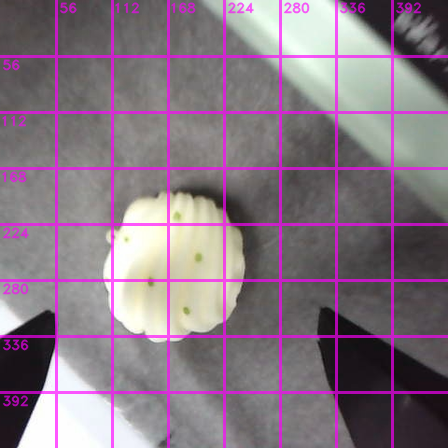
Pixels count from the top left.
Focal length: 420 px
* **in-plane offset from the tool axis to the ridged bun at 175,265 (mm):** left 5, up 4
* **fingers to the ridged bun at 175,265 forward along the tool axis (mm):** 30
